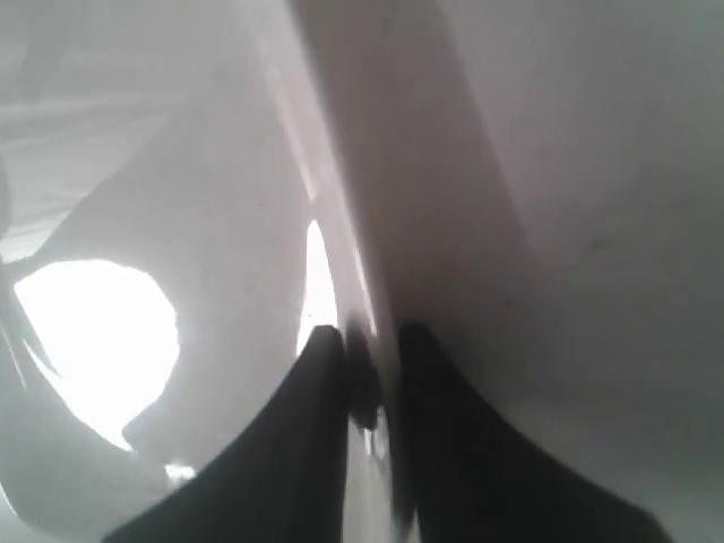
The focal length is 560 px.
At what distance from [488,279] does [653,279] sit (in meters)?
0.030

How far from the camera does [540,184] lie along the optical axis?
0.350 feet

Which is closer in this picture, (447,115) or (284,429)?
(284,429)

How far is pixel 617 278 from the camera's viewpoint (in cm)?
10.1

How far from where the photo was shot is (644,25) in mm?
94

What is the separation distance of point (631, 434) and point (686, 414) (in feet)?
0.034

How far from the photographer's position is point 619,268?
0.101m

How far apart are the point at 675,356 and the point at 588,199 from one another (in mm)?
32

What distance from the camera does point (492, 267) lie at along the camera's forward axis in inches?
4.53

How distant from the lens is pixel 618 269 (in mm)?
101

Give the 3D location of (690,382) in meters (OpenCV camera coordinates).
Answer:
(0.058, 0.024, 0.099)

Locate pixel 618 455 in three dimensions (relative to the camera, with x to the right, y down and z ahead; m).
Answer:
(0.049, 0.040, 0.108)

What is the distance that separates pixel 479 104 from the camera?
111 mm

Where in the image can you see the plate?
[227, 226]

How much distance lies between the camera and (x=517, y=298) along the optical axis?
0.114 m

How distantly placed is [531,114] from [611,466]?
70 mm
